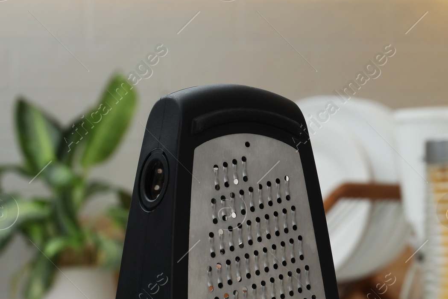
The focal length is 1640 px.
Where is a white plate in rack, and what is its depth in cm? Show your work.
Pixel: (380, 170)
Opposite edges: (347, 100), (376, 271)
Span in the image = sqrt((376 - 347)**2 + (271 - 100)**2) = 173 px
Physical span ~ 20.2 cm
Distance from the camera = focal length * physical span / span in the image = 1640 * 20.2 / 173 = 191.5 cm
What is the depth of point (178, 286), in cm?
84.0
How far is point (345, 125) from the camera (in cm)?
193.4
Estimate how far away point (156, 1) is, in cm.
216.9
